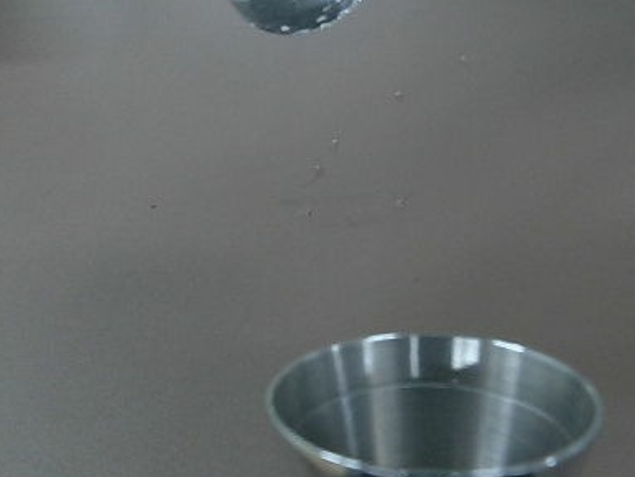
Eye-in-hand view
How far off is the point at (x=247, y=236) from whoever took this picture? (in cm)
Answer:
41.9 cm
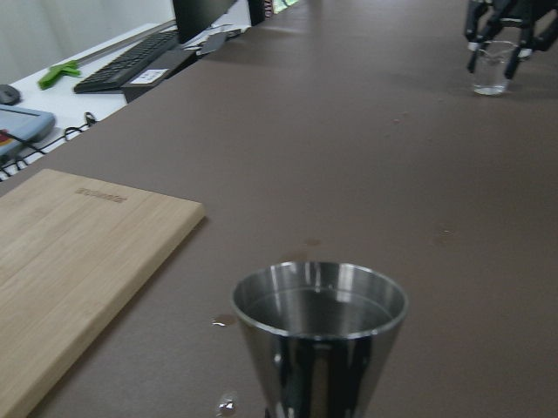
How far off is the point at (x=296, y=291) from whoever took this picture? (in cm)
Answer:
12.8 cm
